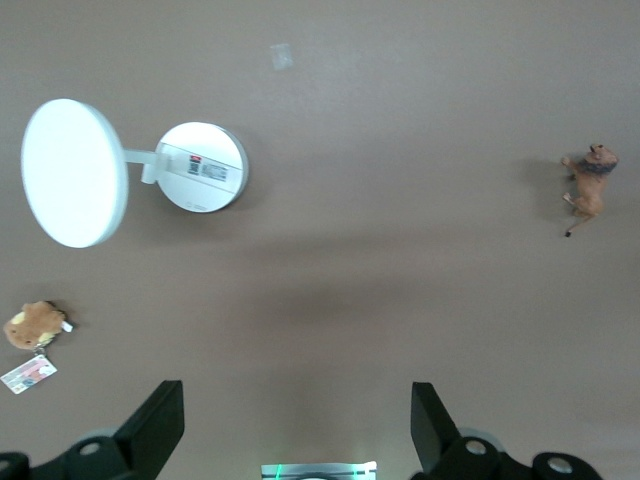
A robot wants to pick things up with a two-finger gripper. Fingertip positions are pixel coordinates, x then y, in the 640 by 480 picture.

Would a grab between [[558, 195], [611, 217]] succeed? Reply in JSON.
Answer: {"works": true}

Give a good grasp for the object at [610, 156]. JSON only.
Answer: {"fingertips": [[568, 187], [610, 177]]}

